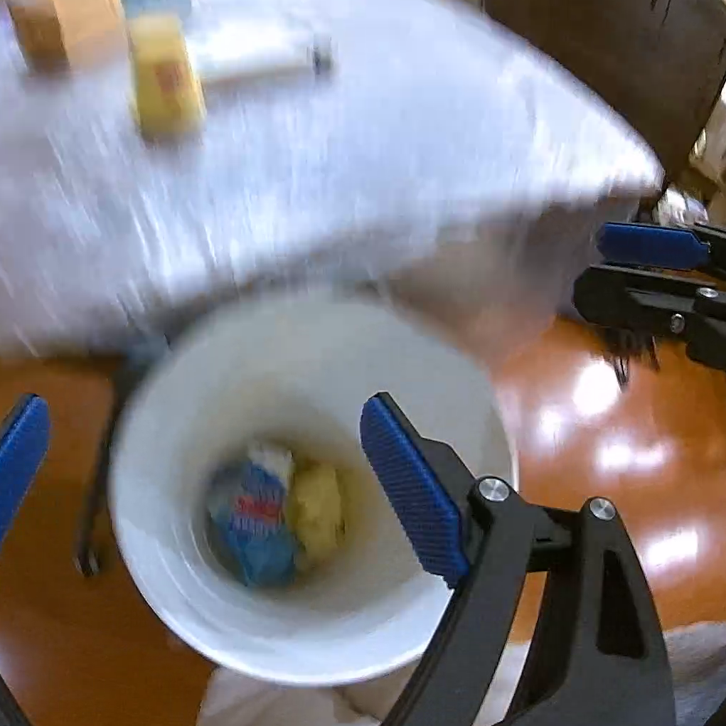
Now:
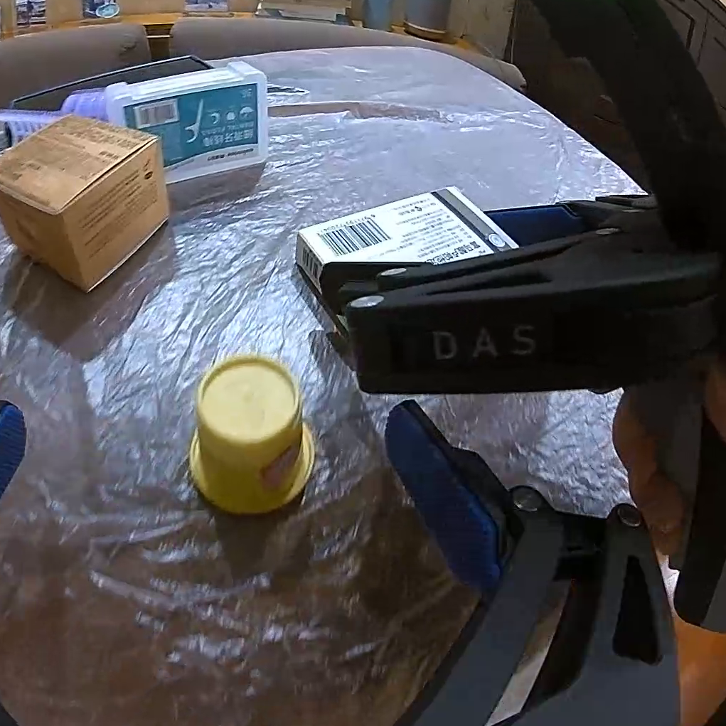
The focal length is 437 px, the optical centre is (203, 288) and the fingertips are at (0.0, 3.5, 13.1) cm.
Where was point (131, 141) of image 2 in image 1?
out of view
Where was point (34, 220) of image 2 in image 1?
[40, 28]
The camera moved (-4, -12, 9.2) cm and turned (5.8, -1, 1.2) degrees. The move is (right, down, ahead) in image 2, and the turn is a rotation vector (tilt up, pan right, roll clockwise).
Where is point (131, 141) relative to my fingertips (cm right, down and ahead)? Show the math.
In image 1: out of view, so can't triangulate
Depth ≈ 17.2 cm
Right of the camera ≈ -2.9 cm
Down from the camera ≈ -6.0 cm
Offset = (right, down, depth) - fingertips = (-2.9, -6.0, 17.2) - (0.0, 3.5, 13.1) = (-2.9, -9.5, 4.1) cm
Between the fingers? no
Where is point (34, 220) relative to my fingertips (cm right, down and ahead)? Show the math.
In image 1: (40, 28)
Lens distortion: too large to triangulate
Depth ≈ 16.2 cm
Right of the camera ≈ -6.6 cm
Down from the camera ≈ -2.7 cm
Offset = (right, down, depth) - fingertips = (-6.6, -2.7, 16.2) - (0.0, 3.5, 13.1) = (-6.6, -6.2, 3.1) cm
Between the fingers? no
